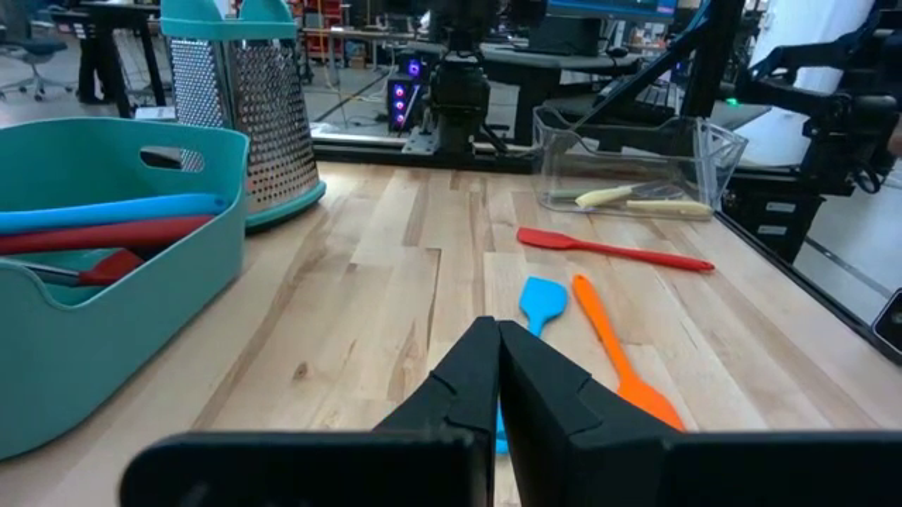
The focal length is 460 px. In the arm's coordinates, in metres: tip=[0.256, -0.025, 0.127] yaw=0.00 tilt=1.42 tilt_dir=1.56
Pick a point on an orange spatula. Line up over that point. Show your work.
Orange spatula: pixel (634, 389)
Where the gripper would land: below the image
Gap right in the image ≈ 0.116 m
Gap up in the image ≈ 0.134 m
Image right, in the arm's axes = (cos(yaw), sin(yaw)) = (cos(0.00), sin(0.00)) = (1.000, 0.000)
Image up, in the arm's axes = (-sin(yaw), cos(yaw)) = (0.000, 1.000)
Move = gap right * image right + gap up * image up = 0.116 * (1.000, 0.000) + 0.134 * (0.000, 1.000) = (0.116, 0.134) m
New position = tip + move = (0.256, -0.025) + (0.116, 0.134) = (0.372, 0.109) m
Length of the move = sqrt(0.116^2 + 0.134^2) = 0.177 m
Lined up before the move (within 0.02 m)? 0.177 >= 0.02, so no
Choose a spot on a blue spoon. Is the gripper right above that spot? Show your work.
Blue spoon: pixel (543, 296)
Where the gripper would land: below the image
Gap right in the image ≈ 0.073 m
Gap up in the image ≈ 0.241 m
Image right, in the arm's axes = (cos(yaw), sin(yaw)) = (cos(0.00), sin(0.00)) = (1.000, 0.000)
Image up, in the arm's axes = (-sin(yaw), cos(yaw)) = (0.000, 1.000)
Move = gap right * image right + gap up * image up = 0.073 * (1.000, 0.000) + 0.241 * (0.000, 1.000) = (0.073, 0.241) m
New position = tip + move = (0.256, -0.025) + (0.073, 0.241) = (0.329, 0.216) m
Length of the move = sqrt(0.073^2 + 0.241^2) = 0.252 m
Lined up (within 0.02 m)? 0.252 >= 0.02, so no
